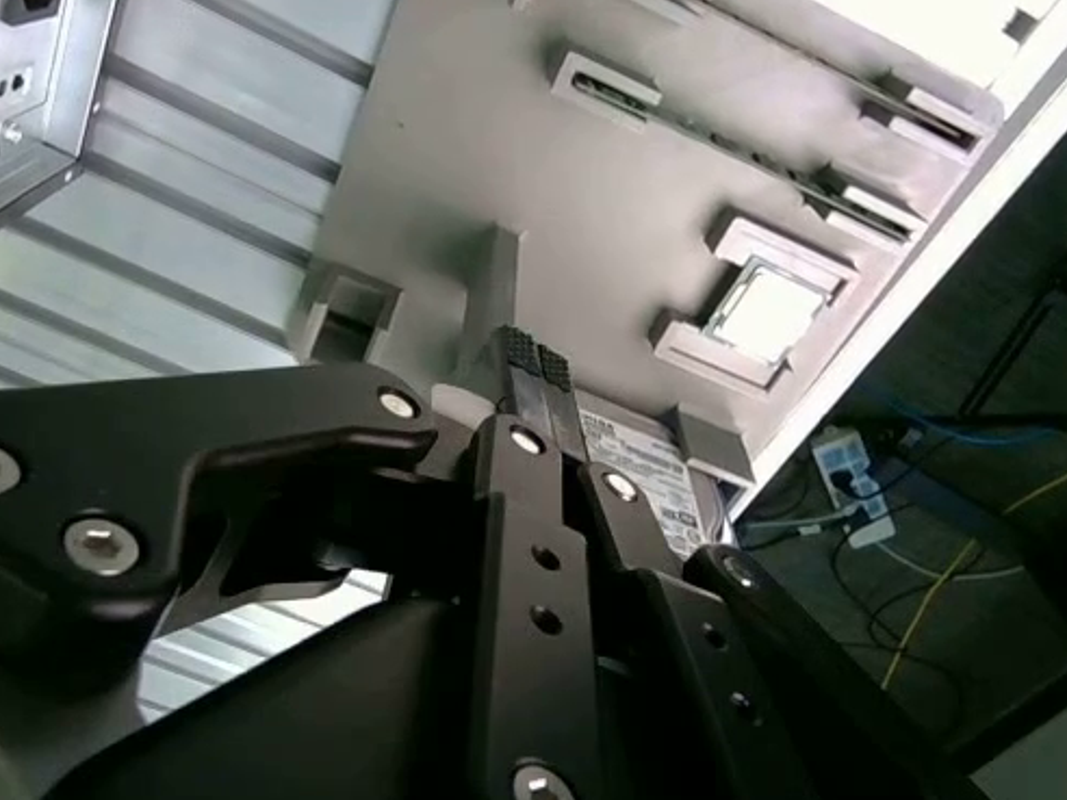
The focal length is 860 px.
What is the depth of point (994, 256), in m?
1.148
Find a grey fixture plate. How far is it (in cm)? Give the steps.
Location: (465, 146)
Edges: (377, 73), (828, 357)
Apparent size = √((828 - 377)² + (357 - 73)²) = 533 px
Actual size ≈ 21.7 cm
Depth = focal length × actual size / apparent size = 860 × 21.7 / 533 = 35.0 cm
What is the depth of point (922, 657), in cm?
157.1
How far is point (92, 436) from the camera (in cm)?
8.2
